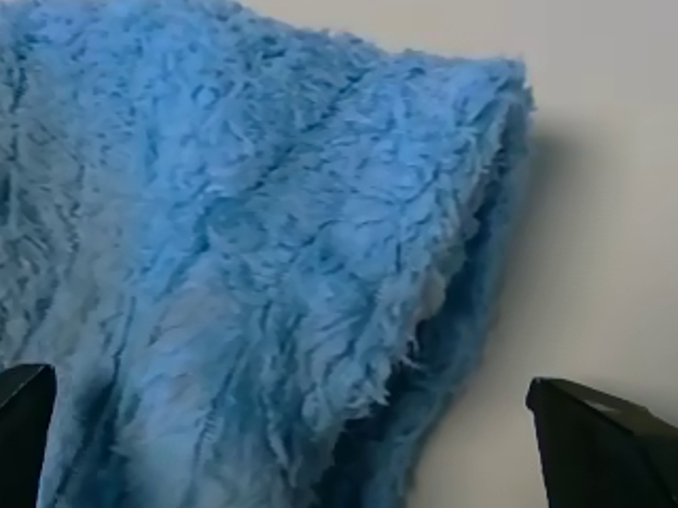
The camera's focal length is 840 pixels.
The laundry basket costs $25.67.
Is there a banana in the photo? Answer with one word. No
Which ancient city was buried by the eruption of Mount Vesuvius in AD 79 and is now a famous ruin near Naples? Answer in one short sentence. The city was Pompeii.
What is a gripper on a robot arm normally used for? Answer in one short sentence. It is used for grasping and holding objects.
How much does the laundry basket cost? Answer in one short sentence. The laundry basket costs $25.67.
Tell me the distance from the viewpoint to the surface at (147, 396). Maybe 120 millimetres.
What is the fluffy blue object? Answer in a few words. A folded towel or cloth
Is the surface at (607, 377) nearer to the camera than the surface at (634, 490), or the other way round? The surface at (634, 490) is closer to the camera.
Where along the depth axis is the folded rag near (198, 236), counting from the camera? 130 millimetres or so.
